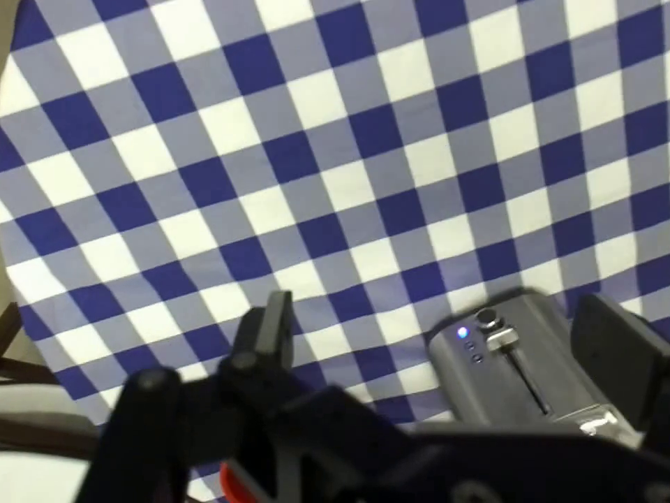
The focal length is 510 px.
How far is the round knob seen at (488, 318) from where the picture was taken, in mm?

513 millimetres

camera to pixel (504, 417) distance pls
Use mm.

450 millimetres

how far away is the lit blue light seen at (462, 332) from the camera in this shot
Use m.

0.528 metres

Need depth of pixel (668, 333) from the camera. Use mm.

601 millimetres

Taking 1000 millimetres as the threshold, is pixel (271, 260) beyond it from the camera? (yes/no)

No

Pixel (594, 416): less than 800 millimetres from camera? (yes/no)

Yes

